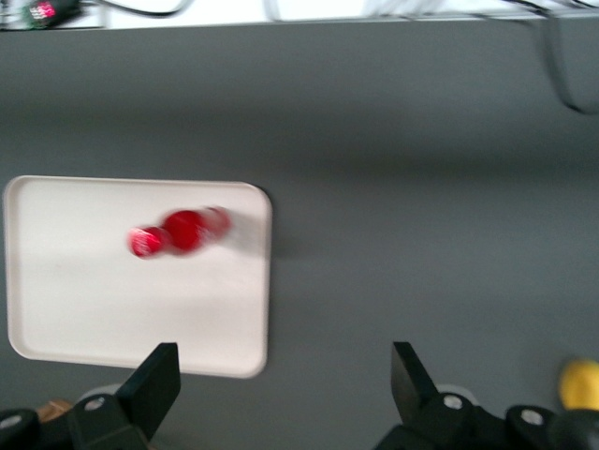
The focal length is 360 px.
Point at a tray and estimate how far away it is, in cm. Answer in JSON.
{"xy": [93, 310], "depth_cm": 52.1}
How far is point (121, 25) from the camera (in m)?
0.487
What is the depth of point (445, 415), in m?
0.089
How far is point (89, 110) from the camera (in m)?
0.497
